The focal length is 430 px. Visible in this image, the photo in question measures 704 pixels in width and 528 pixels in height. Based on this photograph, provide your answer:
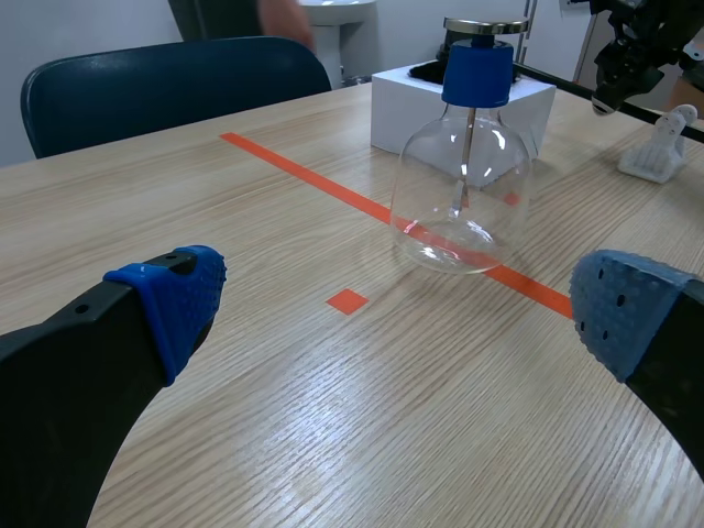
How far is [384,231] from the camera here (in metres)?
0.345

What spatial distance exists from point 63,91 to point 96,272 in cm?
35.7

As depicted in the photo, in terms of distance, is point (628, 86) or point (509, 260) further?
point (628, 86)

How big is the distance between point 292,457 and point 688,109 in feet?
1.651

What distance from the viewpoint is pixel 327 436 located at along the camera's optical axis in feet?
0.653

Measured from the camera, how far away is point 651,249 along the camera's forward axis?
335 millimetres

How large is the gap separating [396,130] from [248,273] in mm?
255

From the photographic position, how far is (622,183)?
43.3 cm

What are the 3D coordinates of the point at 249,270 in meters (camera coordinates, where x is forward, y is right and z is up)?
(0.299, -0.074, 0.001)

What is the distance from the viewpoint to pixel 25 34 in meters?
1.115

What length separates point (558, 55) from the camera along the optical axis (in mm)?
2050

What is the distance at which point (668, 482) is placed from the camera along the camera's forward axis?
0.185 metres

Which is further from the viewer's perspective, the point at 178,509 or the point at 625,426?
the point at 625,426

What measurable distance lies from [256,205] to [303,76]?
422 millimetres

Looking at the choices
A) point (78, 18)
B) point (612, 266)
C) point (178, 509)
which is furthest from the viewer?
point (78, 18)

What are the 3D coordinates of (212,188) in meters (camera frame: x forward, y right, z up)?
(0.398, -0.132, 0.077)

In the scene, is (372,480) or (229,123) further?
(229,123)

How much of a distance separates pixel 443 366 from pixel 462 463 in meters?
0.055

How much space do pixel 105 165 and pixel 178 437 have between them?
345 mm

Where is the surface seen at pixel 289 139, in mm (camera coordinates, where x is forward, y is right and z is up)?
(505, -77, 155)

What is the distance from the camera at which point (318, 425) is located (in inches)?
8.02

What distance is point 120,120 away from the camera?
551mm

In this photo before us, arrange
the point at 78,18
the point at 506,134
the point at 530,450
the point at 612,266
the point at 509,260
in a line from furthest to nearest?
the point at 78,18, the point at 509,260, the point at 506,134, the point at 530,450, the point at 612,266
